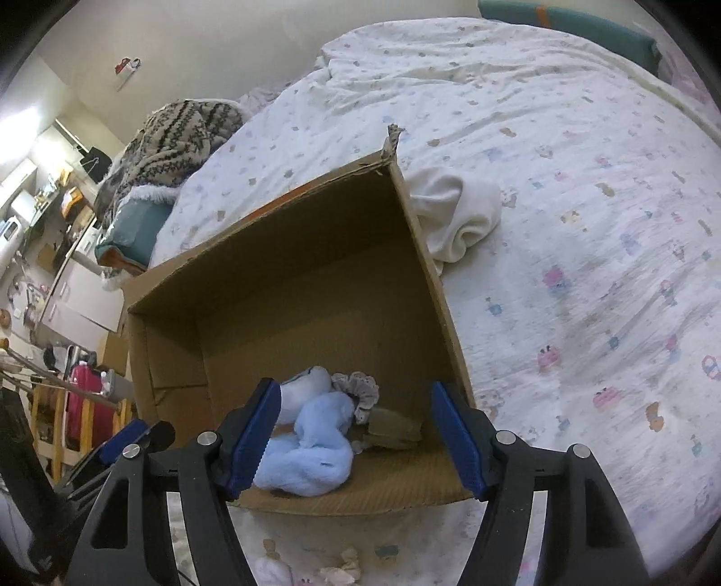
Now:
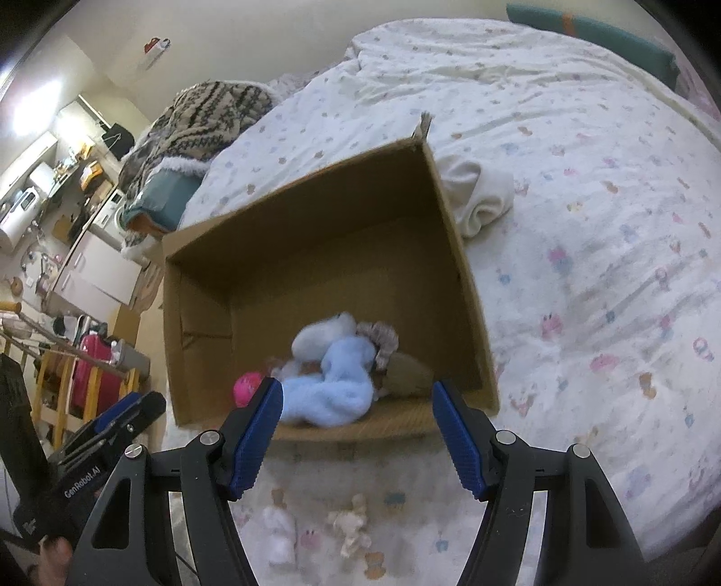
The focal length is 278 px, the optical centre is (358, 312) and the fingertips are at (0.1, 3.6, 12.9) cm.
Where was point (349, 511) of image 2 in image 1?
[340, 568]
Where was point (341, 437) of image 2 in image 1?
[319, 513]
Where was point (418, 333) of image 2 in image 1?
[400, 382]
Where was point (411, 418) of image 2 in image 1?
[393, 488]
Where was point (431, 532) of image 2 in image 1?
[426, 581]
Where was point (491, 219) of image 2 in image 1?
[477, 240]
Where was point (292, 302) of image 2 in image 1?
[264, 348]
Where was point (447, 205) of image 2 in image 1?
[418, 234]
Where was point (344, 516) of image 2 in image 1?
[335, 573]
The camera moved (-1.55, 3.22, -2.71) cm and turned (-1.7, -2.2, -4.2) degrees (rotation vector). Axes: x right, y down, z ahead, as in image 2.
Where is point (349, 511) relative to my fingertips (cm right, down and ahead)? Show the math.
In image 1: (340, 568)
Lens distortion: too large to triangulate
Depth by eye ≈ 17.5 cm
Right of the camera ≈ -0.7 cm
Down from the camera ≈ 15.5 cm
From the fingertips = (right, down, depth) - fingertips = (-0.7, 15.5, 17.5) - (0.1, 3.6, 12.9) = (-0.8, 11.9, 4.6) cm
Would the fingertips close on that exact spot? no
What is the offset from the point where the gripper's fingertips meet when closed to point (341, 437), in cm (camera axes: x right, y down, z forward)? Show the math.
In image 1: (319, 513)
Lens distortion: too large to triangulate
Depth by eye ≈ 15.9 cm
Right of the camera ≈ -1.0 cm
Down from the camera ≈ 7.7 cm
From the fingertips = (right, down, depth) - fingertips = (-1.0, 7.7, 15.9) - (0.1, 3.6, 12.9) = (-1.1, 4.1, 3.0) cm
Would the fingertips close on that exact spot? no
